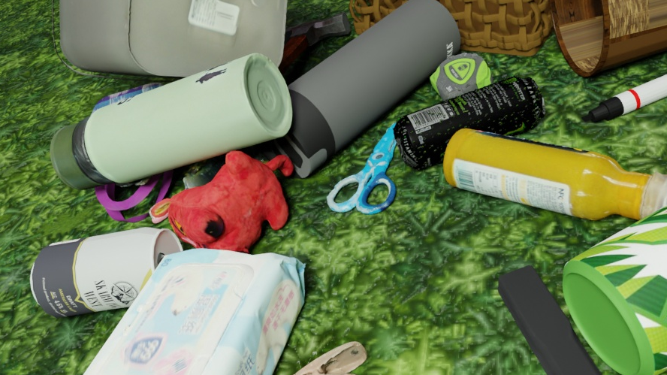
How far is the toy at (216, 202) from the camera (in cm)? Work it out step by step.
Edge pixels: (181, 240), (290, 161)
Real size parallel to the image plane ≈ 12.3 cm
Size in pixels = √((290 − 181)² + (240 − 161)²) = 135 px
Focal length ≈ 690 px
Depth = focal length × real size ÷ size in pixels = 690 × 12.3 ÷ 135 = 62.9 cm
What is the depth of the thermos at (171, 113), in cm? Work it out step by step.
Edge pixels: (53, 168), (288, 89)
Real size parallel to the image plane ≈ 22.8 cm
Size in pixels = √((288 − 53)² + (168 − 89)²) = 248 px
Depth = focal length × real size ÷ size in pixels = 690 × 22.8 ÷ 248 = 63.4 cm
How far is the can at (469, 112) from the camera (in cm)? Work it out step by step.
Edge pixels: (398, 148), (541, 94)
Real size parallel to the image plane ≈ 14.3 cm
Size in pixels = √((541 − 398)² + (148 − 94)²) = 153 px
Depth = focal length × real size ÷ size in pixels = 690 × 14.3 ÷ 153 = 64.5 cm
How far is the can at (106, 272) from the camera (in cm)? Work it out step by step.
Edge pixels: (29, 277), (183, 250)
Real size parallel to the image plane ≈ 13.3 cm
Size in pixels = √((183 − 29)² + (277 − 250)²) = 156 px
Depth = focal length × real size ÷ size in pixels = 690 × 13.3 ÷ 156 = 58.8 cm
